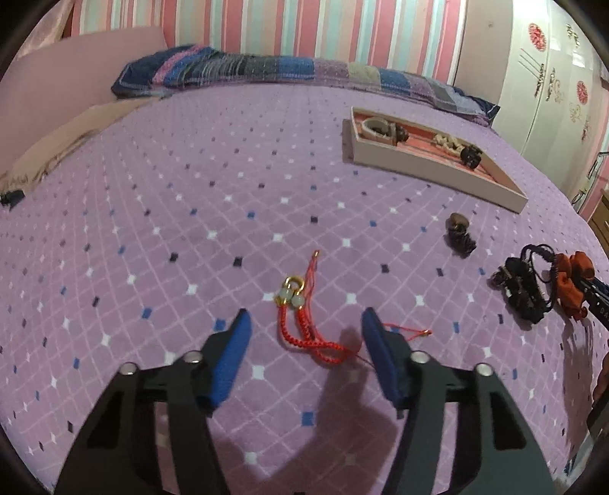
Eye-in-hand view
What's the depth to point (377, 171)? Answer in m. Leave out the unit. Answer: 0.288
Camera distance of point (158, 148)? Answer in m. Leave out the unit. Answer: 0.311
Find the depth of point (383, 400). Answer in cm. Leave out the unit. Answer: 10.6
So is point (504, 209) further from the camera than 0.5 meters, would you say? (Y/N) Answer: N
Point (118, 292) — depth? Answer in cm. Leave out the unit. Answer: 13.0
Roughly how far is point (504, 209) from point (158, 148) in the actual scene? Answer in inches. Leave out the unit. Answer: 23.1
